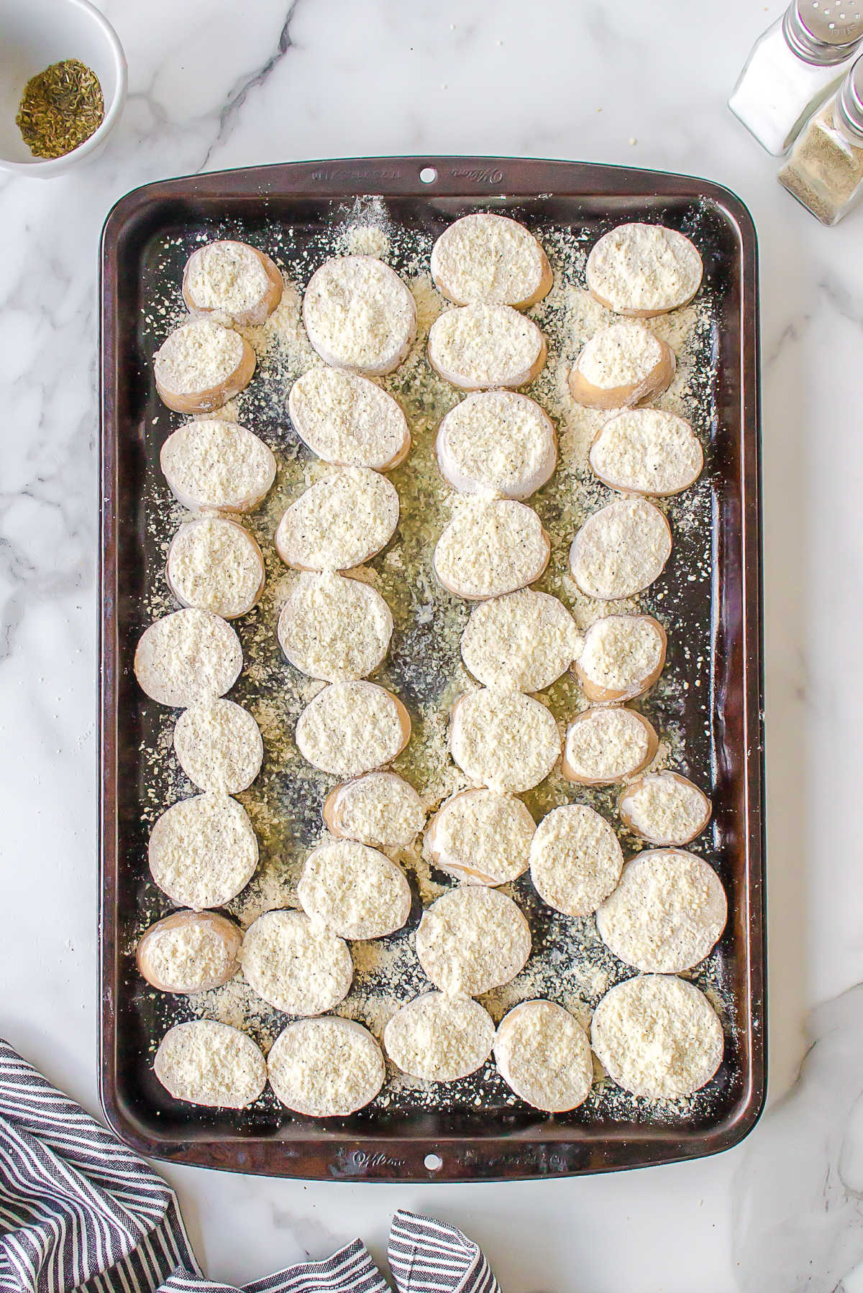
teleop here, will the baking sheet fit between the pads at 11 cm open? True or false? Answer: false
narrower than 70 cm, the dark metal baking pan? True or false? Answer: true
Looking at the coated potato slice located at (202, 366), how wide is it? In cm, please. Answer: approximately 4.4 cm
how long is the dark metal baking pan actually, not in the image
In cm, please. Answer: approximately 43.3 cm
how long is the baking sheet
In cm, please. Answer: approximately 44.0 cm
